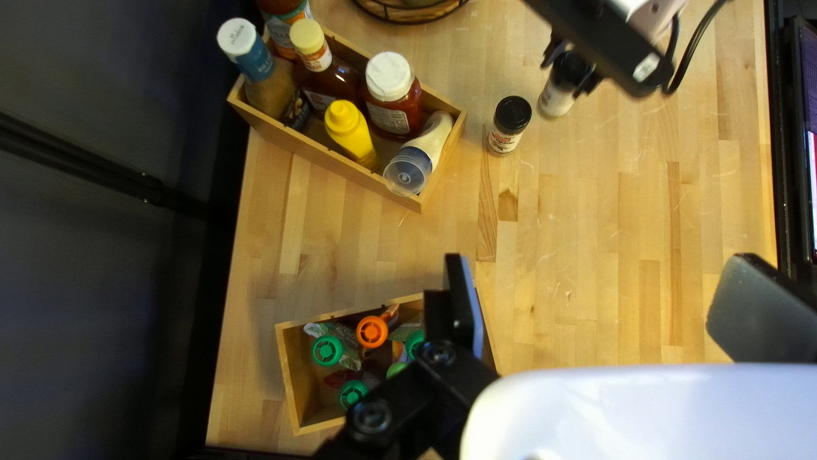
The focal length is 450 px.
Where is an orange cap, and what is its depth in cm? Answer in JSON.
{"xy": [372, 329], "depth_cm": 45.8}
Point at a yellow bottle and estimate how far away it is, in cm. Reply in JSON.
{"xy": [344, 120], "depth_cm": 51.6}
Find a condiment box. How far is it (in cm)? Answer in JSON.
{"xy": [310, 144], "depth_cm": 57.2}
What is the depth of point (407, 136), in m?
0.63
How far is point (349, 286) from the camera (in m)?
0.64
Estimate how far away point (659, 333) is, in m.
0.60
